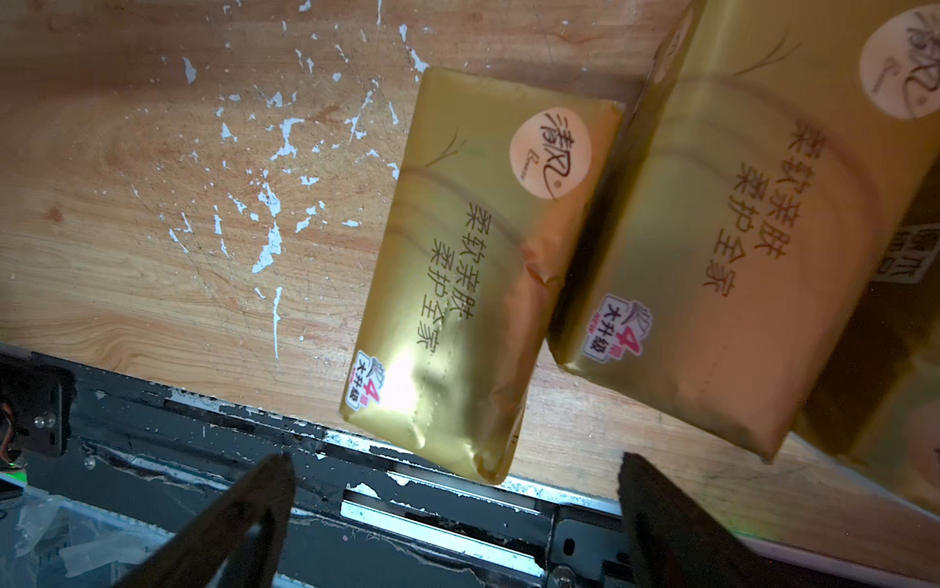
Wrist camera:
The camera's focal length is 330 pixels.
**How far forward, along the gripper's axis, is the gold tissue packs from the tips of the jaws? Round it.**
6 cm

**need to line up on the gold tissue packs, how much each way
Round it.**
0 cm right, 3 cm up

